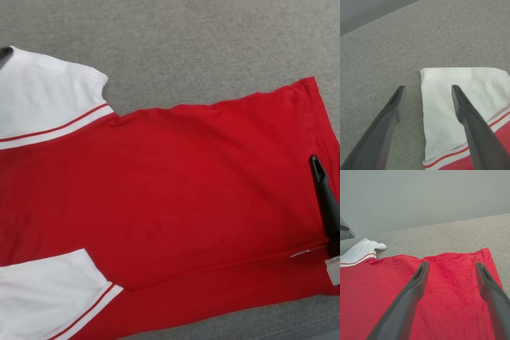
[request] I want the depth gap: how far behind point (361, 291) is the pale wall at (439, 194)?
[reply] Approximately 26.7 centimetres.
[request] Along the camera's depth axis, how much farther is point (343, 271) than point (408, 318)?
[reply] My estimate is 26.0 centimetres.
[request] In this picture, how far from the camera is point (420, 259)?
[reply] Looks like 25.2 centimetres.
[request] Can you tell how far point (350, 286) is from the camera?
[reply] Looks like 27.5 centimetres.
